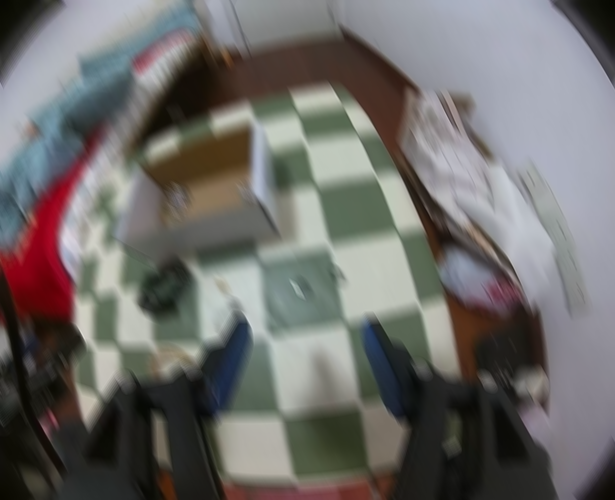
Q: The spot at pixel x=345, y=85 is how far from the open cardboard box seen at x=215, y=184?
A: 120.4 cm
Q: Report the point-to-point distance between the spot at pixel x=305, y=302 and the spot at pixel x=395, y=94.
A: 130.1 cm
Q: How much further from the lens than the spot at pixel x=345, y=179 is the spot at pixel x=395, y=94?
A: 70.9 cm
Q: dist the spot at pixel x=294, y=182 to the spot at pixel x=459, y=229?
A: 45.0 cm
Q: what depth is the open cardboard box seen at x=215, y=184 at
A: 29.4 cm
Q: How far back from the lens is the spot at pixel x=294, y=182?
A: 27.9 cm
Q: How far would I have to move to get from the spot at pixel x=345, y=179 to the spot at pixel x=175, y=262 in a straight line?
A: 22.2 cm
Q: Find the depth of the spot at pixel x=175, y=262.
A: 24.4 cm
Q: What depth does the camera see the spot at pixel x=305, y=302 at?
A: 22.7 cm
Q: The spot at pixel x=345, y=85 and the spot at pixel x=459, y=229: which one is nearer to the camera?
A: The spot at pixel x=459, y=229
